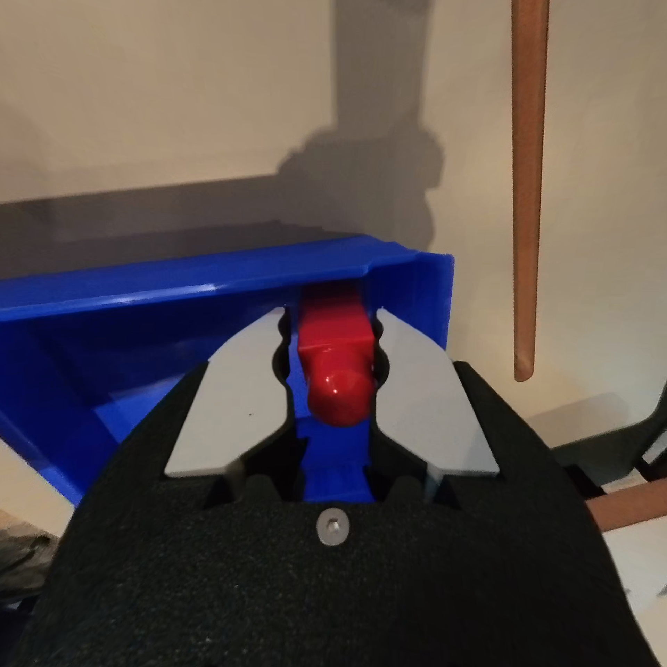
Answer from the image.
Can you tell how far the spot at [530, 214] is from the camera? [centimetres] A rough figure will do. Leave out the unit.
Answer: 21
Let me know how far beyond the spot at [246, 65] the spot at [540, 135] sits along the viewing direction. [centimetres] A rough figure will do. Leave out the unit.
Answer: 3
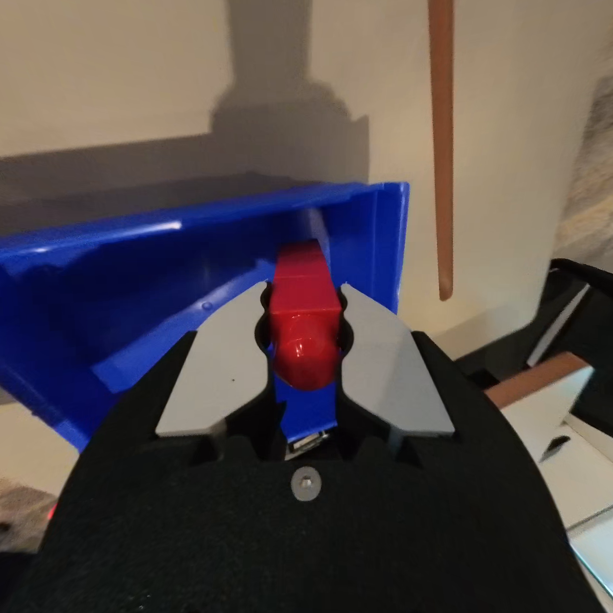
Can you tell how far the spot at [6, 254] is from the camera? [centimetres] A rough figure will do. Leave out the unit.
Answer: 11
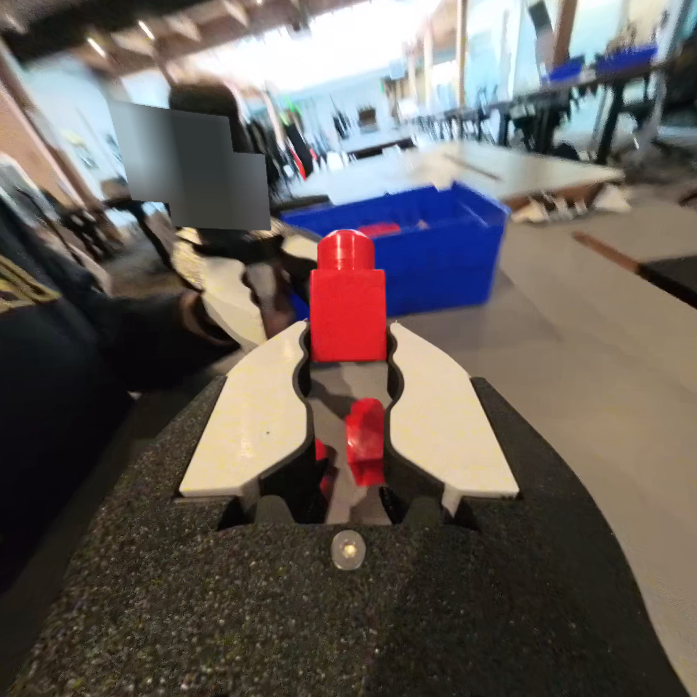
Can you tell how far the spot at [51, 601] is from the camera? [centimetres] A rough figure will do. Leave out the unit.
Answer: 18
